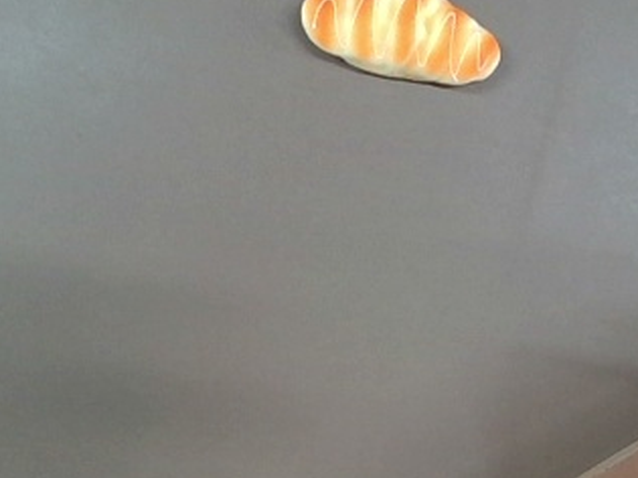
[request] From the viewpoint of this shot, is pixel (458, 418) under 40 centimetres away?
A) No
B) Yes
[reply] A
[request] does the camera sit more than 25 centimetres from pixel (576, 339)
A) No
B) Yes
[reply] B
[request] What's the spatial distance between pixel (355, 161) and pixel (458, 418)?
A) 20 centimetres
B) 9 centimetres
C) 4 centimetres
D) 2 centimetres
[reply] A
